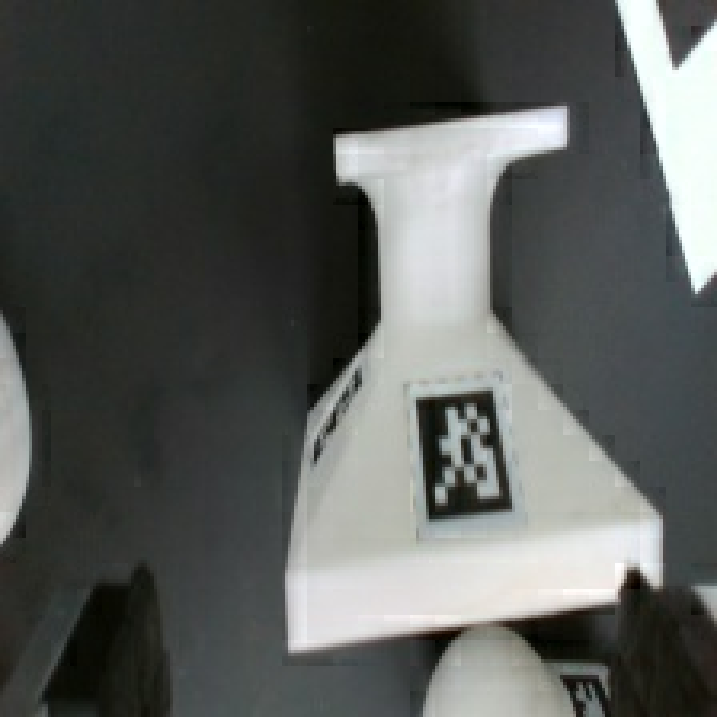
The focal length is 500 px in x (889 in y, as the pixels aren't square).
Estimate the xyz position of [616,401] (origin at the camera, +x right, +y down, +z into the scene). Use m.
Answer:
(0.101, 0.011, 0.204)

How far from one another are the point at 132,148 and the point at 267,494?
0.285 ft

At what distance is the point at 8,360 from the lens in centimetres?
17.8

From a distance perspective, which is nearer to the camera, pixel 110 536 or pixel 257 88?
pixel 257 88

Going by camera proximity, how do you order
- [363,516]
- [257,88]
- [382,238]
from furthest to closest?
[257,88], [382,238], [363,516]

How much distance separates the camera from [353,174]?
0.398 feet

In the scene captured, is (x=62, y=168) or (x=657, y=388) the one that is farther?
(x=657, y=388)

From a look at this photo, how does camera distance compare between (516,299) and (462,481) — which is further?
(516,299)

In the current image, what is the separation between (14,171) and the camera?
168 mm

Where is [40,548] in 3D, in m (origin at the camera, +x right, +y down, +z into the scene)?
(-0.129, 0.044, 0.202)

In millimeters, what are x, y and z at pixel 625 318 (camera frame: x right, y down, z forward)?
(101, -7, 195)

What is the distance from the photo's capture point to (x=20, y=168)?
168mm

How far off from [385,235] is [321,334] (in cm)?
5.8

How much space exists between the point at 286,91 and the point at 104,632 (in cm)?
12.1

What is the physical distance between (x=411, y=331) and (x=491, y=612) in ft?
0.157

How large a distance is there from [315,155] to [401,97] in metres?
0.031

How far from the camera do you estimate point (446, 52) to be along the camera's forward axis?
0.169 meters

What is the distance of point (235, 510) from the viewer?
0.204m

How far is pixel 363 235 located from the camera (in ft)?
0.595

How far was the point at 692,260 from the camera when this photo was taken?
0.628 ft

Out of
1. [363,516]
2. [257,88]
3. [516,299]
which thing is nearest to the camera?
[363,516]

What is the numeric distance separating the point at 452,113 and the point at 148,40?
0.100 meters

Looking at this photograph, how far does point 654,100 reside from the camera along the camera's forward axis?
0.176 meters
